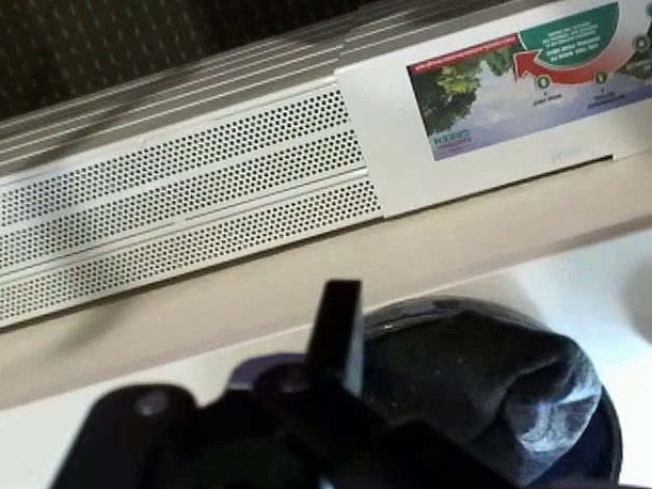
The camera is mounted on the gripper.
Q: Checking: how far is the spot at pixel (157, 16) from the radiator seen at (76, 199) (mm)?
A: roughly 633 mm
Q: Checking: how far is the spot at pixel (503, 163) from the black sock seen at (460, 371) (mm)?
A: roughly 249 mm
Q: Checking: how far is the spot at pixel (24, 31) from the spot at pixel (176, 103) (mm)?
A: roughly 623 mm
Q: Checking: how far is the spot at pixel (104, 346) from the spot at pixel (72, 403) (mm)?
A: roughly 70 mm
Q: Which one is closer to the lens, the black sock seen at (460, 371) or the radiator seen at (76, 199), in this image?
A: the black sock
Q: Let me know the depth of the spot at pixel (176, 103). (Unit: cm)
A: roughly 70.7 cm
